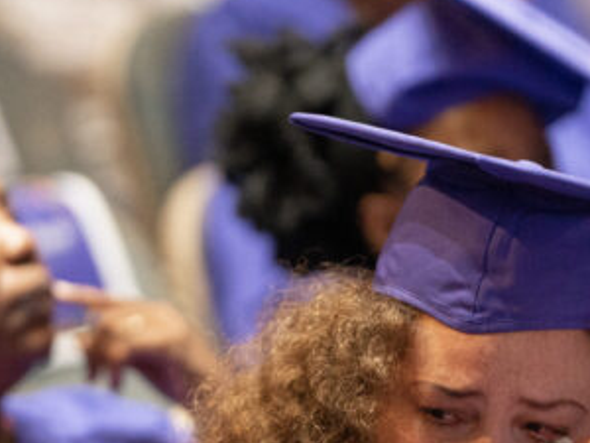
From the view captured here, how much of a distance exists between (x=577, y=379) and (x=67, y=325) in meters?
3.37

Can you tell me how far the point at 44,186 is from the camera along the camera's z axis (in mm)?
7820

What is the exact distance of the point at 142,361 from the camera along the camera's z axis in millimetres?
6196

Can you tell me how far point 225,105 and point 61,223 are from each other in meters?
0.51

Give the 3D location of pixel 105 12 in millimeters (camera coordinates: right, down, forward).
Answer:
(-463, -508, 10465)

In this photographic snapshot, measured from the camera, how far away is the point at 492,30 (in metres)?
5.82

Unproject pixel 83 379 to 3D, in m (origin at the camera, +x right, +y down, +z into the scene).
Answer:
(-0.34, 0.25, 6.95)

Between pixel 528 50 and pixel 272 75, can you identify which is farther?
pixel 272 75

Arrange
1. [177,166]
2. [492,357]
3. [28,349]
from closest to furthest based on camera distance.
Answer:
[492,357] < [28,349] < [177,166]

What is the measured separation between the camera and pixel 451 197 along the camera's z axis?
3.89 m

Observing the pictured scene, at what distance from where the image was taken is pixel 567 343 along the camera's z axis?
3846 millimetres

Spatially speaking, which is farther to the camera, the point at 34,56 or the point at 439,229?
the point at 34,56

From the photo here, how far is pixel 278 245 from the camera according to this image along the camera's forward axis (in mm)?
6844

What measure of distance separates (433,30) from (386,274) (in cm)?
206

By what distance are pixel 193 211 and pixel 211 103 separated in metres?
1.01

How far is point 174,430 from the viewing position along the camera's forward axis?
6360 mm

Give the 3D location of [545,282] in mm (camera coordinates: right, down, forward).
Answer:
(223, 54, 3823)

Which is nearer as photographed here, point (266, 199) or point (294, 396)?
point (294, 396)

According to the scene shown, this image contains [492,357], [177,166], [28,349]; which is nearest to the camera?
[492,357]

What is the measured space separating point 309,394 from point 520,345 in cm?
27

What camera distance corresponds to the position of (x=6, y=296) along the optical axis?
18.4 ft

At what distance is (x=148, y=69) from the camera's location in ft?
29.4

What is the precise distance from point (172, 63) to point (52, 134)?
470 millimetres
